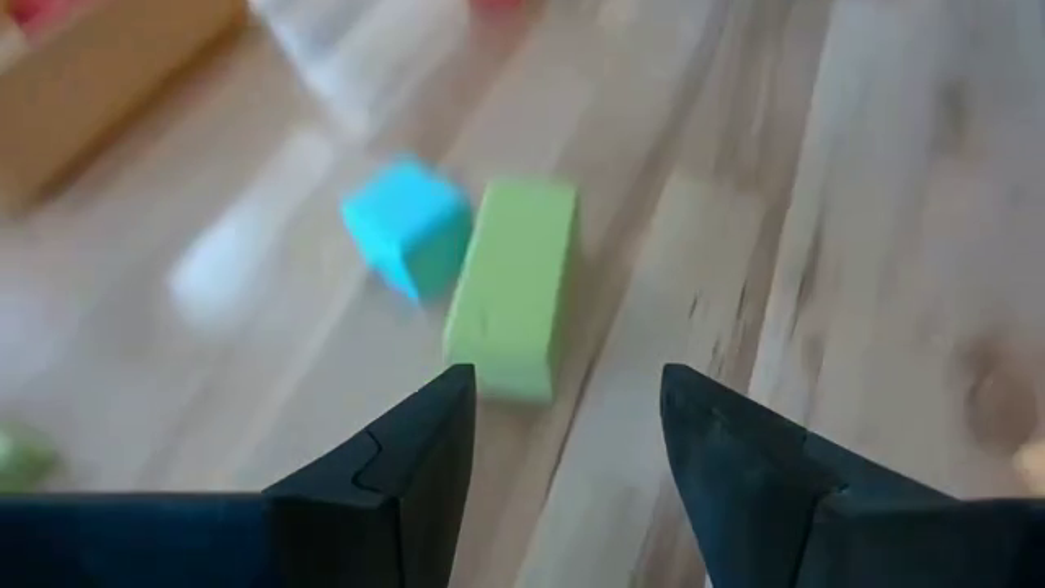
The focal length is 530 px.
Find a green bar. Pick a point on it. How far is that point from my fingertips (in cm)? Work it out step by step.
Where the fingertips would meet: pixel (575, 391), depth ≈ 11.0 cm
Green bar: pixel (515, 311), depth ≈ 14.3 cm
Forward = object depth − fingertip depth = 14.3 − 11.0 = 3.3 cm
Right of the fingertips ≈ -1.3 cm
Down from the fingertips ≈ -1.6 cm
Total distance = √(forward² + right² + down²) = √(3.3² + (-1.3)² + (-1.6)²) = 3.9 cm
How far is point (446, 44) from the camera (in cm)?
26.0
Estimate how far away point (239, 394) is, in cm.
17.1
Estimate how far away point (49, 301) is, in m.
0.197
